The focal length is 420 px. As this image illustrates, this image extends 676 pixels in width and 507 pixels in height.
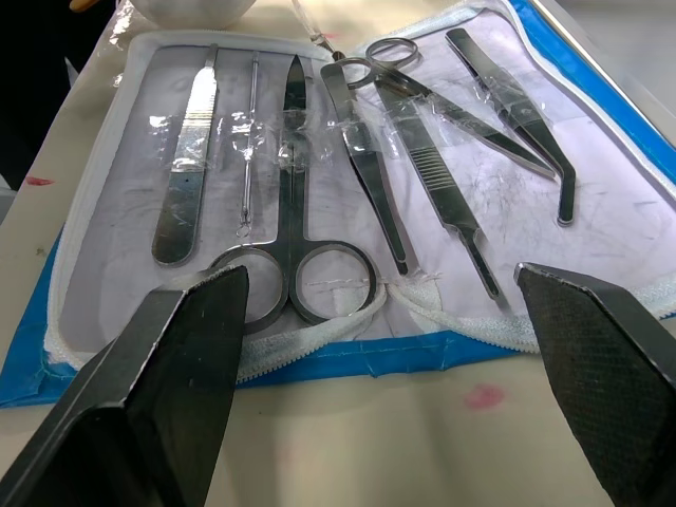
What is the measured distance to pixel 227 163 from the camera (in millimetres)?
143

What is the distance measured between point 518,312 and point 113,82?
189 millimetres

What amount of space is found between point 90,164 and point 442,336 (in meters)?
0.12

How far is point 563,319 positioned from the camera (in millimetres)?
81

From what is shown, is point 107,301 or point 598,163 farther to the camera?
point 598,163

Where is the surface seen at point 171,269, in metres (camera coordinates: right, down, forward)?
(-0.046, 0.006, 0.115)

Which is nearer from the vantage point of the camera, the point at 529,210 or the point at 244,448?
the point at 244,448

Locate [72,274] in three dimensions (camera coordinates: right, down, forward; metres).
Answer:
(-0.071, 0.007, 0.109)

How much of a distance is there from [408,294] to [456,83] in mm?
107

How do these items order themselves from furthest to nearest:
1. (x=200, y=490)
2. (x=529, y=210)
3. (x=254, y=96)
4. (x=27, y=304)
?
(x=254, y=96)
(x=529, y=210)
(x=27, y=304)
(x=200, y=490)

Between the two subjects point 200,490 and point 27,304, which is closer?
point 200,490

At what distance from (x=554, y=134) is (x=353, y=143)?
73mm

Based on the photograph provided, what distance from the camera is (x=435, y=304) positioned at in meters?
0.11

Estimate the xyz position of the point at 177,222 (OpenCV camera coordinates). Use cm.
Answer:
(-4.8, -0.8, 12.5)

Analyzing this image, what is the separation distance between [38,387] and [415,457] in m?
0.09

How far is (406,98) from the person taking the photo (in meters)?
0.17

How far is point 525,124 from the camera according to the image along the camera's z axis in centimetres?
15.1

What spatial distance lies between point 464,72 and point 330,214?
3.97 inches

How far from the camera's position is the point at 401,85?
0.17m

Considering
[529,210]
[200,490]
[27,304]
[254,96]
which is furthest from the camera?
[254,96]

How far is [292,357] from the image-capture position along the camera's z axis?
101 mm

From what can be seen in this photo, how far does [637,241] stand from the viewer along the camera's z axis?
0.12 m

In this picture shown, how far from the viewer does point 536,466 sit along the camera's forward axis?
8.7 centimetres
